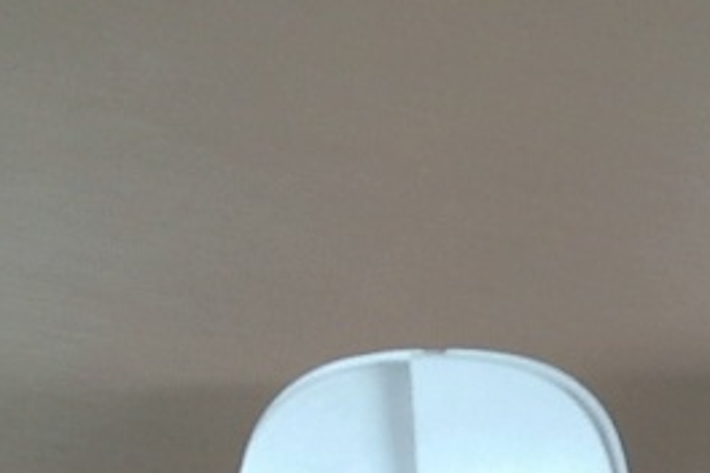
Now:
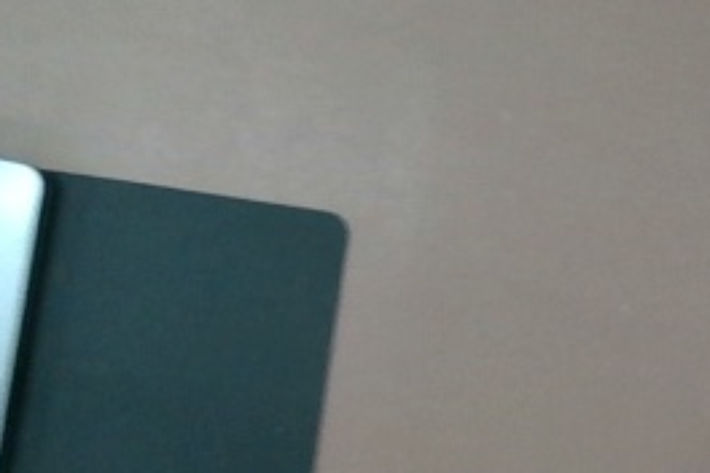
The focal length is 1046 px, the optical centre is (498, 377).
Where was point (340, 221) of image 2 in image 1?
out of view
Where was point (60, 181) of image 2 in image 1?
out of view
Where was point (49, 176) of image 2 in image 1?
out of view
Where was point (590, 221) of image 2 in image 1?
out of view
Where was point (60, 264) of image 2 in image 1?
out of view
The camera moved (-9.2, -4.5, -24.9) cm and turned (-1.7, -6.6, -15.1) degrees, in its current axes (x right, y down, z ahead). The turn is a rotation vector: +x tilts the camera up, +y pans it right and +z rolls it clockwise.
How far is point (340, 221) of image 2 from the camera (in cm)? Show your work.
In image 1: out of view, so can't triangulate
Depth by eye ~ 49.2 cm
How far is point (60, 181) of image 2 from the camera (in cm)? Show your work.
In image 1: out of view, so can't triangulate
Depth by eye ~ 50.2 cm
